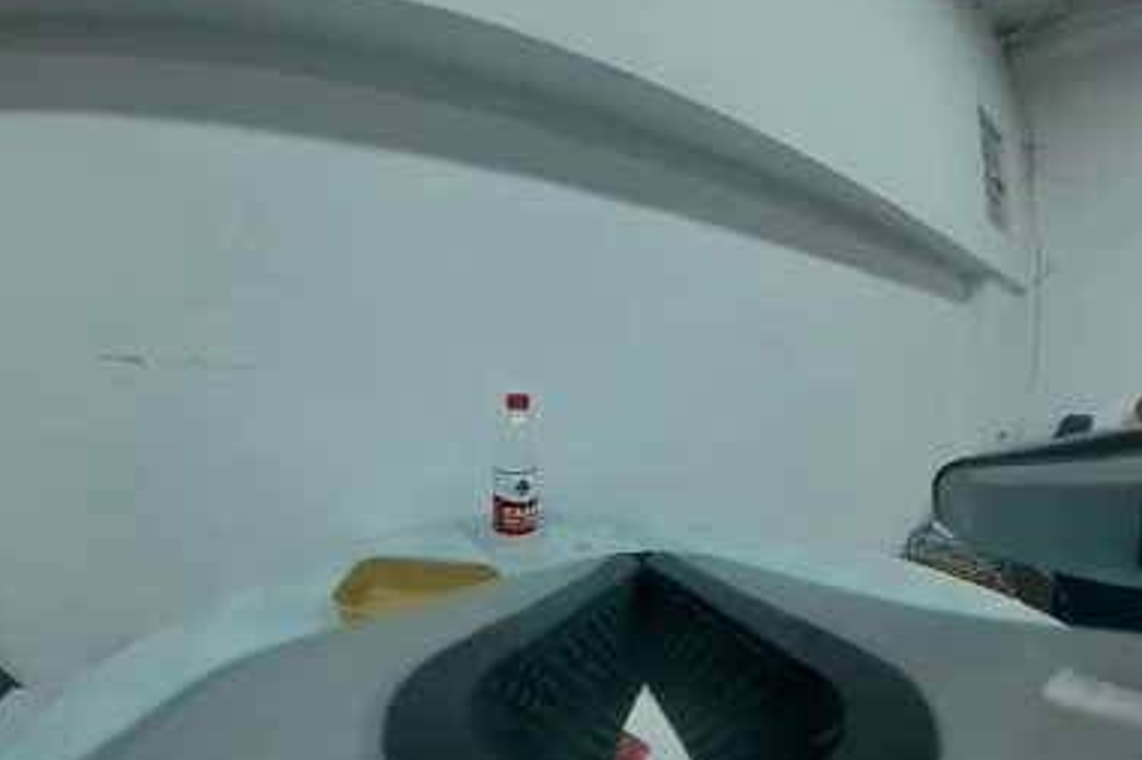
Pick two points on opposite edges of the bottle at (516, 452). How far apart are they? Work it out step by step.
Actual span ≈ 20.0 cm
Edge pixels: (516, 395), (516, 536)
Span in the image = 536 − 395 = 141 px
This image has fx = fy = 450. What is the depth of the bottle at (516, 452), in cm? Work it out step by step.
Distance = focal length × actual span ÷ span in the image = 450 × 20.0 ÷ 141 = 63.8 cm
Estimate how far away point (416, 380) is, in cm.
68.8
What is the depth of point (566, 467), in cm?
82.4
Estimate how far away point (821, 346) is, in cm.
123.6
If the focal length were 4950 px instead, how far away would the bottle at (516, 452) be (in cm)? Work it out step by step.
Distance = focal length × actual span ÷ span in the image = 4950 × 20.0 ÷ 141 = 702.1 cm
